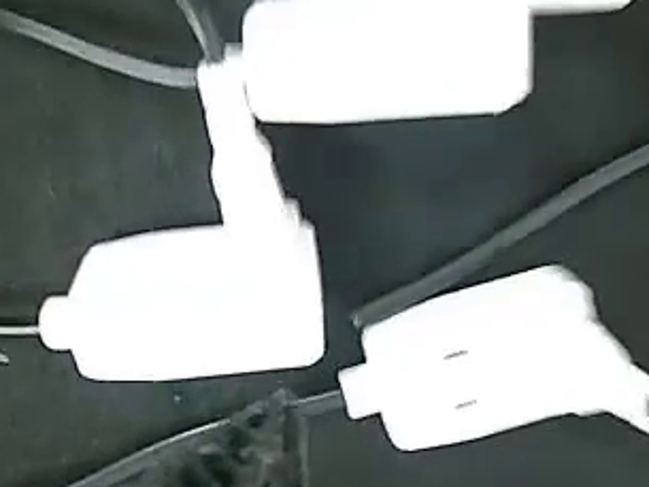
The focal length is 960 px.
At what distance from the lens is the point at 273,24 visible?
0.521 ft

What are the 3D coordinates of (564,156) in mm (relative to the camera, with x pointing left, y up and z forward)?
(-53, 19, 213)

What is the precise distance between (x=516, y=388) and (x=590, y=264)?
36 mm

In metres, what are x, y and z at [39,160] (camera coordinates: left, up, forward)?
(0.056, 0.016, 0.197)

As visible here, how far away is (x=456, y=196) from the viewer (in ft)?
0.699

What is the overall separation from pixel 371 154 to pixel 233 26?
0.039 meters

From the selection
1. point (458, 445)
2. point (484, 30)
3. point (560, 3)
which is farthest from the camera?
point (458, 445)

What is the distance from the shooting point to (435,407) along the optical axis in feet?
0.679

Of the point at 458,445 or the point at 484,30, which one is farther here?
the point at 458,445

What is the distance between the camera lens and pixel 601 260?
22.0cm

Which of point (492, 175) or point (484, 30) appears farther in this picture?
point (492, 175)

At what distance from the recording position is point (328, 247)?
212mm

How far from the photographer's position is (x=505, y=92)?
0.163m

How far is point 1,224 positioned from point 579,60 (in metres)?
0.126

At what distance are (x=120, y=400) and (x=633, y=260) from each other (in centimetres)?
12.0

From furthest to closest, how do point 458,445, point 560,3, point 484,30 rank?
point 458,445 → point 560,3 → point 484,30

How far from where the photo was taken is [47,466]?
0.213m

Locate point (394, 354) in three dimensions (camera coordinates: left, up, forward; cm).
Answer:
(-1.5, -2.4, 20.9)

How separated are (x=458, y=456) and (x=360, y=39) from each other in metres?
0.113

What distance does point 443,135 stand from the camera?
0.210 metres

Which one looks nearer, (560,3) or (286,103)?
(286,103)

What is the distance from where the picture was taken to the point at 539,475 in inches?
9.22

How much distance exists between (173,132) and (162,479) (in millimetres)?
102
